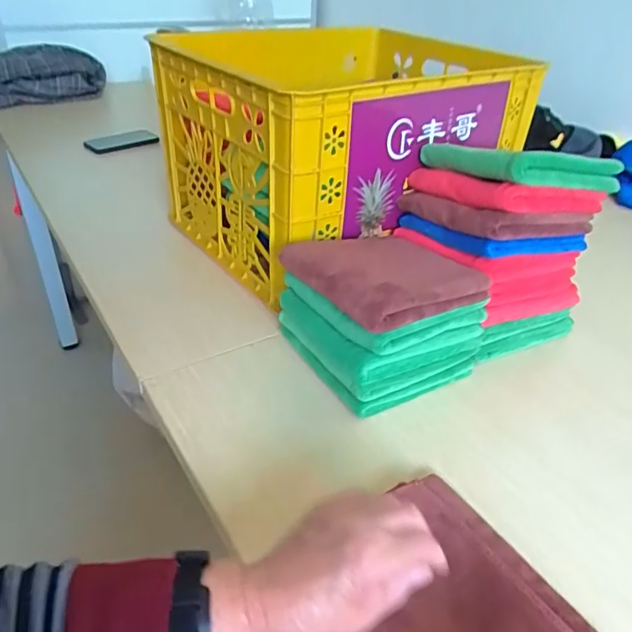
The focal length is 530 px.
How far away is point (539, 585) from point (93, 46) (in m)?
2.68

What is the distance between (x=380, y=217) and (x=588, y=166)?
0.25 meters

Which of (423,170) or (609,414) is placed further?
(423,170)

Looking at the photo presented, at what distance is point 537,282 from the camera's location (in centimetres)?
64.8

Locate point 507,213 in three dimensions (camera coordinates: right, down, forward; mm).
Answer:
(211, -113, 583)

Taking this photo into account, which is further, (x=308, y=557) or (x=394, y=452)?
(x=394, y=452)

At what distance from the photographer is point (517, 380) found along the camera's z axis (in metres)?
0.62

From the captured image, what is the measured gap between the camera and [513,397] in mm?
598

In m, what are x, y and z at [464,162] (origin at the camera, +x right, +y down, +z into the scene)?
(0.171, -0.176, 0.610)

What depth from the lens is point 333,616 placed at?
31.5cm

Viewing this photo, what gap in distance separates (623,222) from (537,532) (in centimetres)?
90.3

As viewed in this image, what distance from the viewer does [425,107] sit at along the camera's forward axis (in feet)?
2.21

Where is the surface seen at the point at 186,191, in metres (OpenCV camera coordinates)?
(-0.218, -0.210, 0.891)

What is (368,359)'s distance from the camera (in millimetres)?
516

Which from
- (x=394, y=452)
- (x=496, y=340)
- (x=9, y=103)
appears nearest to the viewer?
(x=394, y=452)

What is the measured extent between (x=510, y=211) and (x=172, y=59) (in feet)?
1.82

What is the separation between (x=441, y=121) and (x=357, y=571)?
1.918 ft

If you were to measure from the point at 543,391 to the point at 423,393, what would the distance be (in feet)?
0.46

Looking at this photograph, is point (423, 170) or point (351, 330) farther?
point (423, 170)

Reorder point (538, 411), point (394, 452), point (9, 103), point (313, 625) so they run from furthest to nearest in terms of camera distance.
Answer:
point (9, 103) → point (538, 411) → point (394, 452) → point (313, 625)

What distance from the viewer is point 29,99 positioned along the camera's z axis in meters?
1.64

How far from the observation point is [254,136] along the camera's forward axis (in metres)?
0.67

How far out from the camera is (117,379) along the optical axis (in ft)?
4.88
